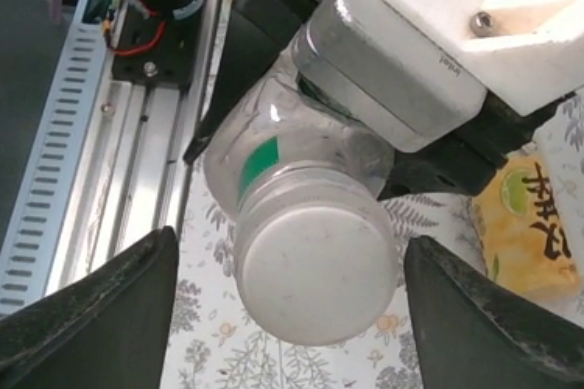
<question>Would pulling the yellow-labelled bottle at (528, 226) to the left bring it closer to the centre of the photo?</question>
<answer>yes</answer>
<question>Where, left or right, would the yellow-labelled bottle at (528, 226) be in a top-bottom flipped copy of the picture?</question>
<answer>right</answer>
<question>If an ultrasonic sensor beside the lens pinged both, which echo would return first: the white cap at (313, 255) or the yellow-labelled bottle at (528, 226)?</question>
<answer>the white cap</answer>
